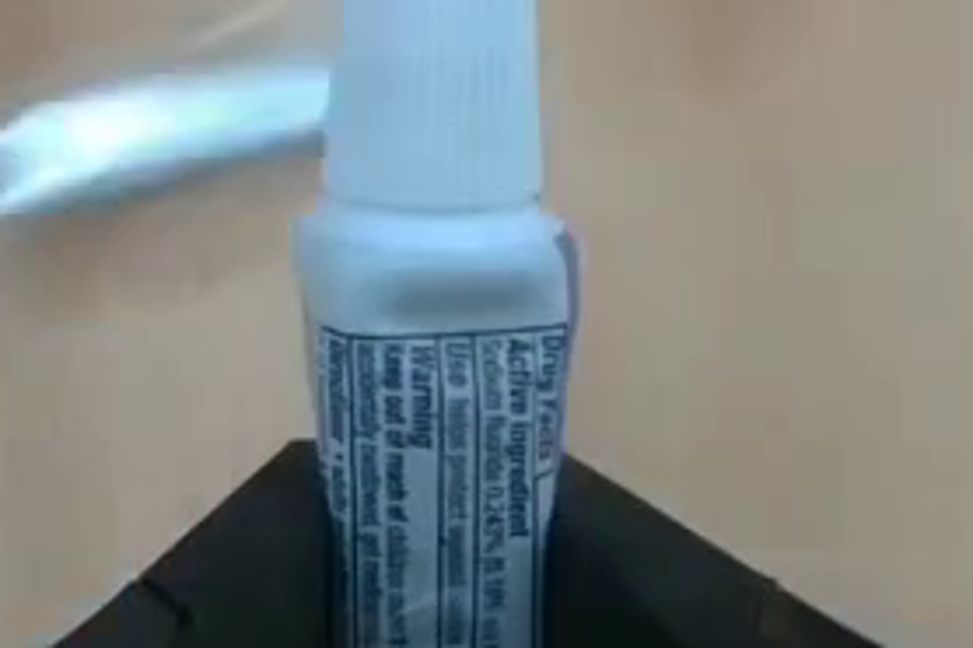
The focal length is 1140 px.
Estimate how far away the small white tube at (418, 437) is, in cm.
8.6
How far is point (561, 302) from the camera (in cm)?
8.5
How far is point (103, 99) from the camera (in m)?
0.206
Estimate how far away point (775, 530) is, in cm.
18.9
